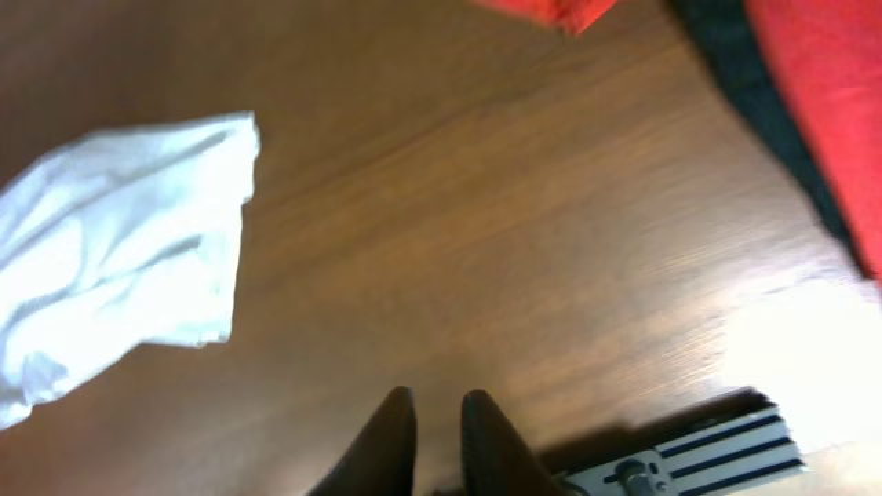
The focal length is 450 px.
Moving straight along its axis, the tool tip reaches the level of the red garment at [819, 35] after 0.30m.
The up/down offset of the dark garment at [714, 21] from the tool axis, in the gripper's frame, is 0.09m up.
Taken left-right from the claw, the red garment at [819, 35] is located 0.28m right.
Projected onto the approach axis, the distance from the fingertips to the dark garment at [714, 21] comes to 0.32m.
The left-right offset of the dark garment at [714, 21] with respect to the end effector is 0.22m right.
